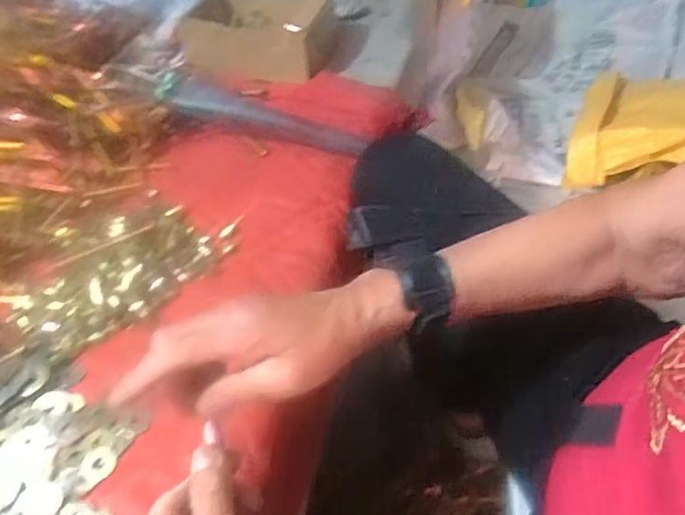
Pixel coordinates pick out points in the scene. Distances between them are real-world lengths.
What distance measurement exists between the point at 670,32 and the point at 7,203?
63.49 inches

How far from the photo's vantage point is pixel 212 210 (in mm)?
605

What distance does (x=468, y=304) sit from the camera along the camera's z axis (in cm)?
38.2

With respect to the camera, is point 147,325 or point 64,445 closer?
point 64,445

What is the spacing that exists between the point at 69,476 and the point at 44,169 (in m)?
0.344

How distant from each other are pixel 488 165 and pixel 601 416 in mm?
1019

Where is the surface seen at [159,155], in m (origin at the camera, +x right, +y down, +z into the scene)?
(-0.205, -0.117, 0.675)

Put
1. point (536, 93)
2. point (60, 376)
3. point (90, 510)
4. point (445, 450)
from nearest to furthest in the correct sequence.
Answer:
point (90, 510)
point (60, 376)
point (445, 450)
point (536, 93)

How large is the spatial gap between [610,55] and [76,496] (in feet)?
5.258

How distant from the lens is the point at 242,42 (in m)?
0.799

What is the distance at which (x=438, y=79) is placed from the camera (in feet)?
3.954

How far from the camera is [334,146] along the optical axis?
65.6 centimetres

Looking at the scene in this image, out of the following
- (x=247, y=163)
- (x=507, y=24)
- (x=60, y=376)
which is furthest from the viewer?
(x=507, y=24)

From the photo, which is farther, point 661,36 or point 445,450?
point 661,36

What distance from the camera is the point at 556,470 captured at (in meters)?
0.378

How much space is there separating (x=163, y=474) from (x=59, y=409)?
0.321 ft

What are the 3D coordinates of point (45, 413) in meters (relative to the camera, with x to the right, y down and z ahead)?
(-0.215, 0.113, 0.453)

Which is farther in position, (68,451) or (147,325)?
(147,325)

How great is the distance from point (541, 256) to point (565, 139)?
3.446 ft

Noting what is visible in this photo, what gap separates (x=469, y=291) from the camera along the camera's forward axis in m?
0.377

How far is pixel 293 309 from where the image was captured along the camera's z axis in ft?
1.172

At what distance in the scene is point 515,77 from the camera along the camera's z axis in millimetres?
1592

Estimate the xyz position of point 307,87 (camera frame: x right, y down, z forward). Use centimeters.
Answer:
(-4.2, -22.3, 75.2)
